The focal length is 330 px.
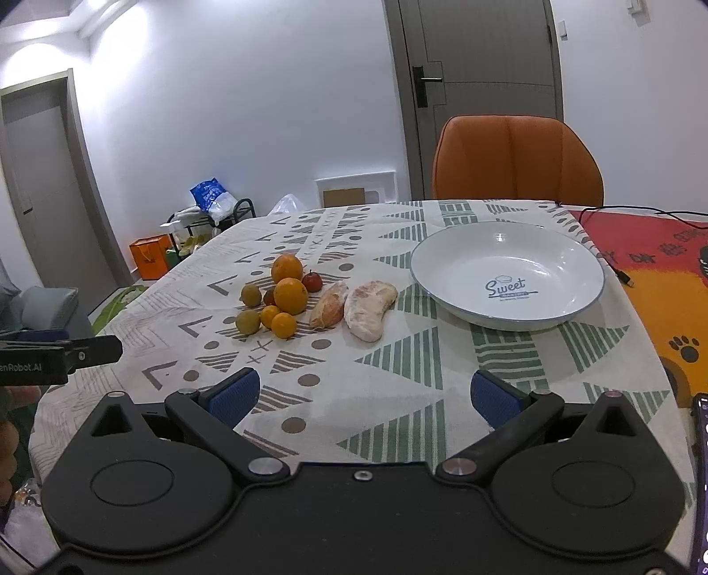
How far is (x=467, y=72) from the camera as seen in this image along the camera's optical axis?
1382 millimetres

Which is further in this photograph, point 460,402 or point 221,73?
point 221,73

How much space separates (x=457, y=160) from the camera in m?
0.754

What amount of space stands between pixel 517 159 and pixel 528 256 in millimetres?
562

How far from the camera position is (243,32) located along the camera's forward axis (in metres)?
1.421

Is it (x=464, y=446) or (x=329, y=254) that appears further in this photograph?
(x=329, y=254)

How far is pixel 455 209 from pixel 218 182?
1924 mm

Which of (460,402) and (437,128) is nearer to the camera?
(460,402)

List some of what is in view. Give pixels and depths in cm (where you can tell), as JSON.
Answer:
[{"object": "empty white bowl", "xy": [507, 274], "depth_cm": 35.5}, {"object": "phone", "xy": [701, 477]}, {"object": "orange chair", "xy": [517, 158], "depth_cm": 77.8}, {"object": "black cable", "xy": [619, 272]}]

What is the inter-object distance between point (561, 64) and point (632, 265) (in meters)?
1.587

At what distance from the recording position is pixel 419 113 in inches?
61.47

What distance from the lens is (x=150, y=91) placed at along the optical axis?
1670mm

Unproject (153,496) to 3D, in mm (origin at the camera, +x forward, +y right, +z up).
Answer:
(41, -37, -36)

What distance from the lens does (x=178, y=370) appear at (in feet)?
0.988

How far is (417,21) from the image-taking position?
127.5 centimetres

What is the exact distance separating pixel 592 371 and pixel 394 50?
1.777 metres

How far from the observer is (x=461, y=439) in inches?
7.82

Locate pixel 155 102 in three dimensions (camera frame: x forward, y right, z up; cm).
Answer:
(172.0, -148.3, 135.2)
